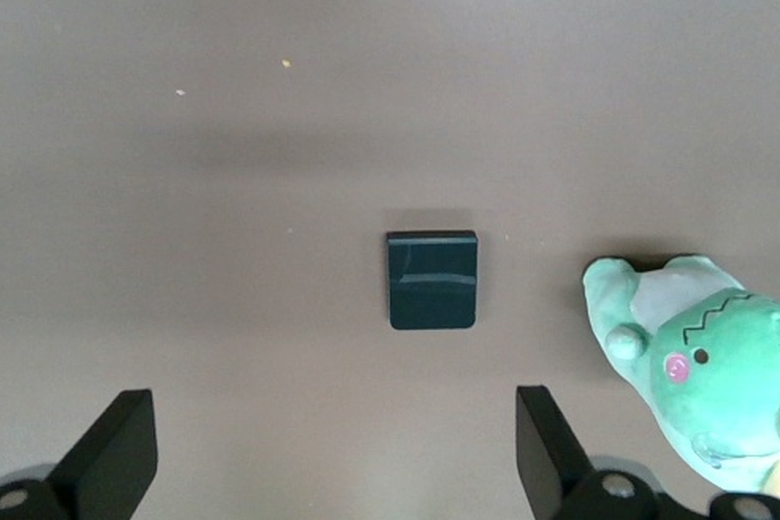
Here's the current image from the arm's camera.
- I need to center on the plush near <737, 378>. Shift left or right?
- right
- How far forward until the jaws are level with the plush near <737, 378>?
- 16.5 cm
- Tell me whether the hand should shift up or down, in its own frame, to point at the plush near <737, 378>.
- down
